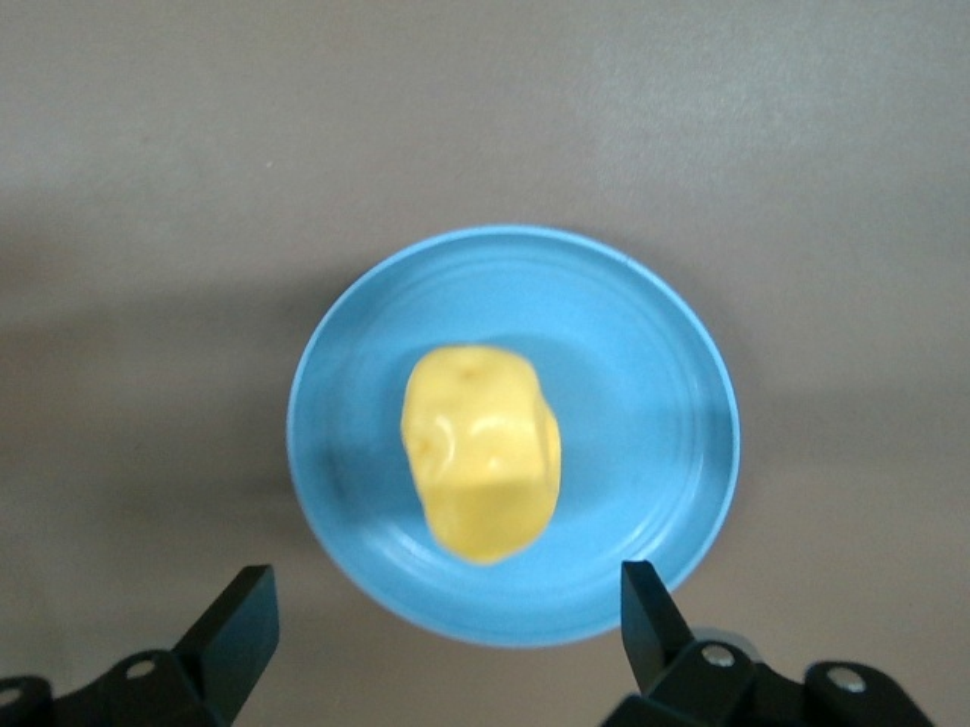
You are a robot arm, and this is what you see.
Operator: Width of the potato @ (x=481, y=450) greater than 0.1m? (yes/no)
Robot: No
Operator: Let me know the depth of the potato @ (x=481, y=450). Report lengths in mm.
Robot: Around 237mm
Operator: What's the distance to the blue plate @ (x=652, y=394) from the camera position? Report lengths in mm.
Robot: Around 265mm
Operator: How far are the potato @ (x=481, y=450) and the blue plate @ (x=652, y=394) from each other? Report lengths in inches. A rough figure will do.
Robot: Around 3in
